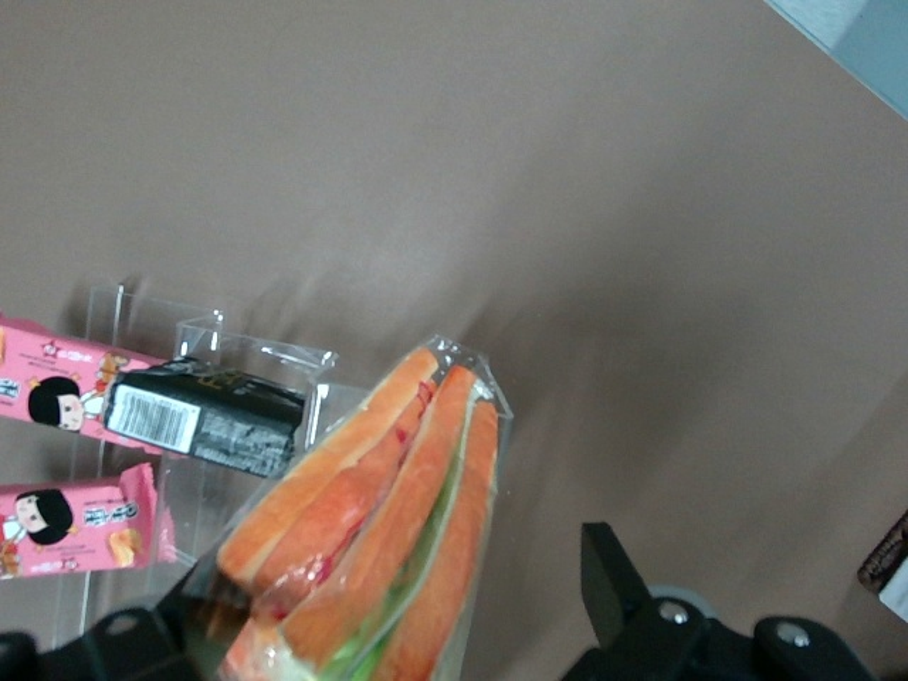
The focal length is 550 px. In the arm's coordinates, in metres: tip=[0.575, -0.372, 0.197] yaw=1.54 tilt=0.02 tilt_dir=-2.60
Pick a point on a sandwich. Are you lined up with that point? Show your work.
Sandwich: pixel (385, 525)
Going straight down, the gripper lands at: (425, 528)
Offset right in the picture ≈ -0.008 m
Offset up in the picture ≈ 0.013 m
Picture right, in the arm's axes = (cos(yaw), sin(yaw)) = (cos(1.54), sin(1.54)) = (0.031, 1.000)
Picture up, in the arm's axes = (-sin(yaw), cos(yaw)) = (-1.000, 0.031)
Move = offset right · picture right + offset up · picture up = -0.008 · (0.031, 1.000) + 0.013 · (-1.000, 0.031) = (-0.013, -0.008) m
Goal = tip + move = (0.575, -0.372) + (-0.013, -0.008) = (0.562, -0.380) m
Distance to move = √((-0.013)² + (-0.008)²) = 0.015 m
Lined up (within 0.02 m)? 0.015 < 0.02, so yes
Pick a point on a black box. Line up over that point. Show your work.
Black box: pixel (207, 410)
Going straight down, the gripper lands at: (425, 528)
Offset right in the picture ≈ -0.091 m
Offset up in the picture ≈ 0.021 m
Picture right, in the arm's axes = (cos(yaw), sin(yaw)) = (cos(1.54), sin(1.54)) = (0.031, 1.000)
Picture up, in the arm's axes = (-sin(yaw), cos(yaw)) = (-1.000, 0.031)
Move = offset right · picture right + offset up · picture up = -0.091 · (0.031, 1.000) + 0.021 · (-1.000, 0.031) = (-0.024, -0.090) m
Goal = tip + move = (0.575, -0.372) + (-0.024, -0.090) = (0.551, -0.462) m
Distance to move = √((-0.024)² + (-0.090)²) = 0.093 m
Lined up before moving (within 0.02 m)? 0.093 ≥ 0.02, so no
